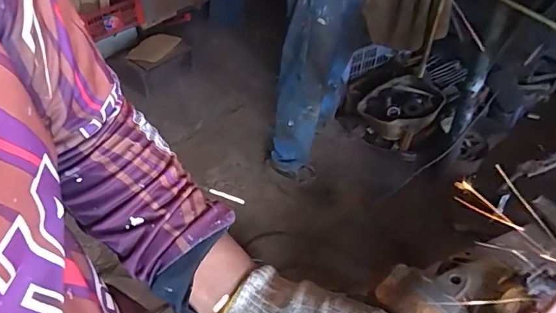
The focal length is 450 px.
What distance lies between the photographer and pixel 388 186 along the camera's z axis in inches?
62.39

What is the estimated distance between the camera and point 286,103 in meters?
1.372

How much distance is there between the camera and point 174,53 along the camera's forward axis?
212.7 centimetres

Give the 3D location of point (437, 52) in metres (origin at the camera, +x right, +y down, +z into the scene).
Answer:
(0.637, -0.425, 1.955)

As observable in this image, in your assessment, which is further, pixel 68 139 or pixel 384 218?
pixel 384 218

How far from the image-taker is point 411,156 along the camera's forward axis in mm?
1746

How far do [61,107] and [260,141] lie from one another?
4.947 feet

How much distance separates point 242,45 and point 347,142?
81.8 cm

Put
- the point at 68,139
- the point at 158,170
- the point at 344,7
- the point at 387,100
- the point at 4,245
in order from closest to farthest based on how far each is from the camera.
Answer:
the point at 4,245
the point at 68,139
the point at 158,170
the point at 344,7
the point at 387,100

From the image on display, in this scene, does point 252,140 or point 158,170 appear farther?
point 252,140

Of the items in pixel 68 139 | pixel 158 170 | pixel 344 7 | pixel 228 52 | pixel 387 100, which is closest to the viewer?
pixel 68 139

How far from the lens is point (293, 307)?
1.029 feet

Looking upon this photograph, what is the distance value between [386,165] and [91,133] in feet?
4.898

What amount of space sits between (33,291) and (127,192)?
4.46 inches

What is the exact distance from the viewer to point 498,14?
1331 millimetres

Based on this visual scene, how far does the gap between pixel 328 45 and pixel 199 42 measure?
47.04 inches

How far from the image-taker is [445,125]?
176.9 cm

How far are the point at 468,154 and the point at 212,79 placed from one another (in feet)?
3.539

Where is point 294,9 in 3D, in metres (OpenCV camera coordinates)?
(0.038, -0.385, 1.198)

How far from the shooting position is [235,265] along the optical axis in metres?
0.339

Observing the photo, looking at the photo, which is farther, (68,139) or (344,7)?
(344,7)

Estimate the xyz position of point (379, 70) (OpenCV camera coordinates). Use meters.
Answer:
(0.425, -0.369, 2.028)

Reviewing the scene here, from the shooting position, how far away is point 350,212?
4.832ft
